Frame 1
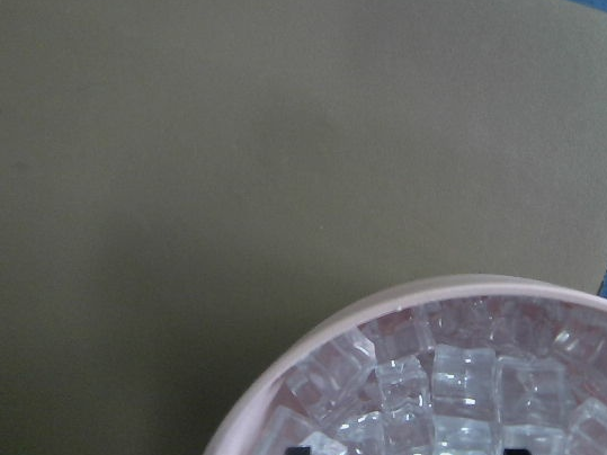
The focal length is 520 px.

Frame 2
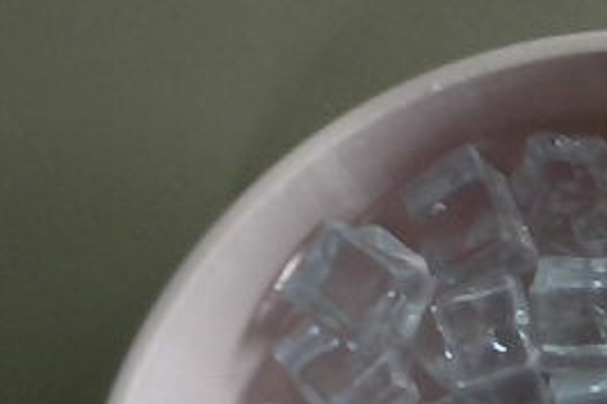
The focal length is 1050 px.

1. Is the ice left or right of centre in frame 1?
right
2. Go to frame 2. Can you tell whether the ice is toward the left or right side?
right
